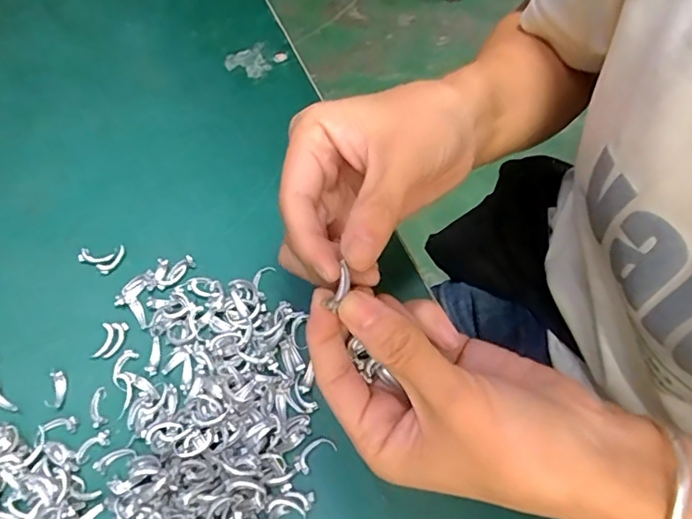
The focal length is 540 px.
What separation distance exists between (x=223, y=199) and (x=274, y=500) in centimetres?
18.4

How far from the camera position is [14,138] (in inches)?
15.06

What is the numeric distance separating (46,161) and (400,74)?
4.141 feet

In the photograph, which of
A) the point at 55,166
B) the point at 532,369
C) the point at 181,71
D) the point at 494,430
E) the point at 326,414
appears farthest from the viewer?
the point at 181,71

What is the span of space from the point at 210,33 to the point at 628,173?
0.321m

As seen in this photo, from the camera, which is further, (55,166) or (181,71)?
(181,71)

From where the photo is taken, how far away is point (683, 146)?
0.746 ft

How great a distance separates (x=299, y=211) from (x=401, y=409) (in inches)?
3.48

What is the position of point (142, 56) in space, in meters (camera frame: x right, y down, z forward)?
(-0.154, -0.154, 0.412)

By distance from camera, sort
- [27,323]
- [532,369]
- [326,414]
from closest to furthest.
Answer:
[532,369] → [326,414] → [27,323]

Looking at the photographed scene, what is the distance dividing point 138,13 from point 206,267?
0.786 feet

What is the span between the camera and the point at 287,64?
1.336ft

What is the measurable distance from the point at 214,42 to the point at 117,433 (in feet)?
0.952

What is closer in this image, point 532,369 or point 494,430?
point 494,430

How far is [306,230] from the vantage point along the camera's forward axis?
0.207 meters

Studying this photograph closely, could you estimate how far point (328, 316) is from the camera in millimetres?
204

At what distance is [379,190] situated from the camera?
0.209m

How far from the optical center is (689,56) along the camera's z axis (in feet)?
0.726

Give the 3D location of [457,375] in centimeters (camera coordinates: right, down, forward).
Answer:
(3.9, 4.0, 18.8)

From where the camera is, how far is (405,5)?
1550mm

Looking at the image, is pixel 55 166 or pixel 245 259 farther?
pixel 55 166

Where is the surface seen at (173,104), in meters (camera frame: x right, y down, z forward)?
(-0.125, -0.112, 0.393)

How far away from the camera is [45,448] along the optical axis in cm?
28.1
